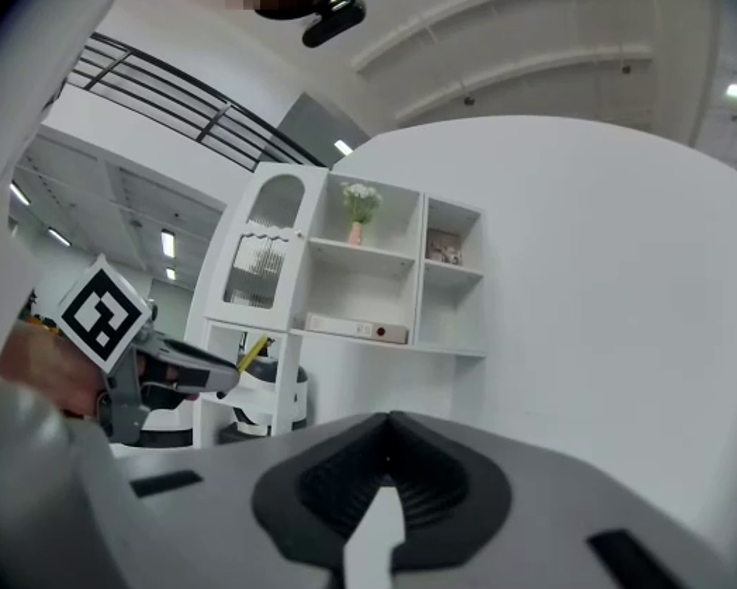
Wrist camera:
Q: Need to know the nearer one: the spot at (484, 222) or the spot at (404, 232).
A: The spot at (484, 222).
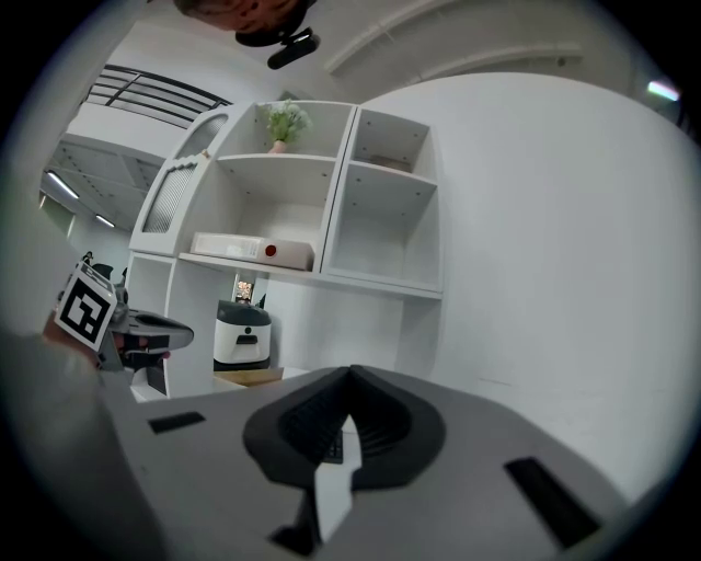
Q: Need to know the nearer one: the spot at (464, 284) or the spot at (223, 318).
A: The spot at (464, 284).
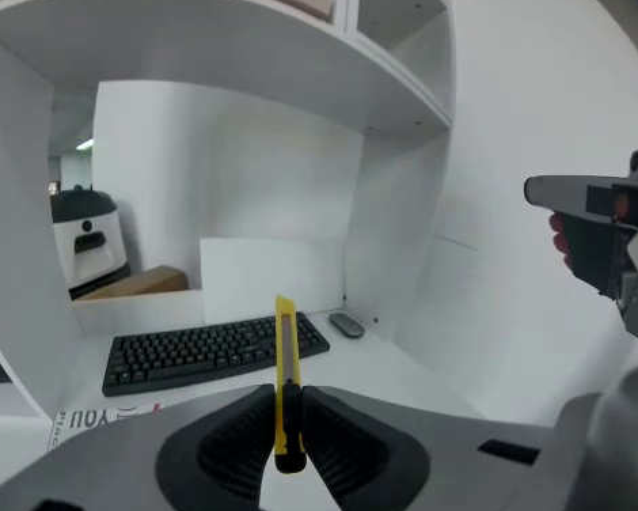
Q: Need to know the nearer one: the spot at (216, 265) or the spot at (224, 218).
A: The spot at (216, 265).
